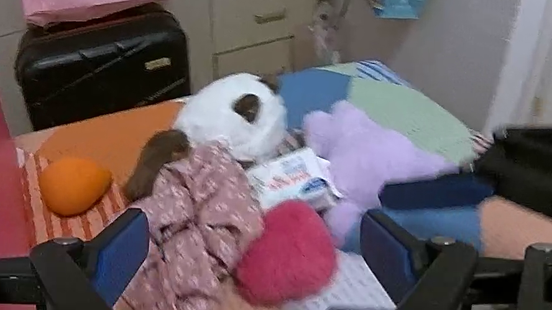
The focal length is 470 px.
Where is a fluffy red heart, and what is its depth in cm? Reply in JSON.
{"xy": [286, 260], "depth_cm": 24.9}
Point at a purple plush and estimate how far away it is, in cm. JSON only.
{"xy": [370, 155], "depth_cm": 31.5}
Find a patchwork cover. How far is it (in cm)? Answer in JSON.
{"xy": [395, 105], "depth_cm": 44.7}
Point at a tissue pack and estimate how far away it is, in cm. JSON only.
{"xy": [295, 179], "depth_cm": 30.0}
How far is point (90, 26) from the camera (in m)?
0.90
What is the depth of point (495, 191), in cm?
18.9
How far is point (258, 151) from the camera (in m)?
0.32
